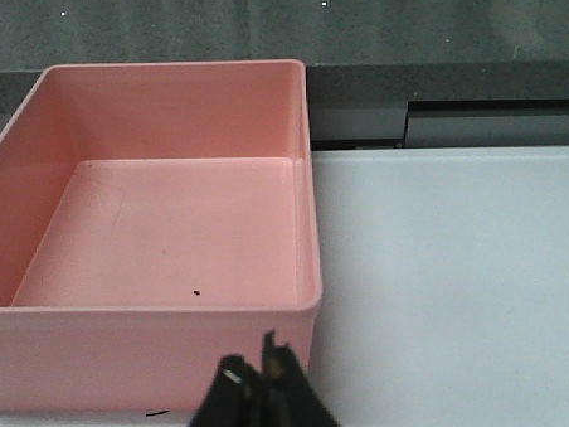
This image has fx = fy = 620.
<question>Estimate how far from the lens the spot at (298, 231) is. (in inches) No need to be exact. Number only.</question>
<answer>20</answer>
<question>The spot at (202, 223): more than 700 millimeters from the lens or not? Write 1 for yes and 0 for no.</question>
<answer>0</answer>
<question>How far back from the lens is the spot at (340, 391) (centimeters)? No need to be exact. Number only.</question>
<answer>41</answer>
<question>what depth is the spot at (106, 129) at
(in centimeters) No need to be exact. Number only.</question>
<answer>61</answer>
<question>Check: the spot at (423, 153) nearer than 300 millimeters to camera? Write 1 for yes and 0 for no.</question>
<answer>0</answer>
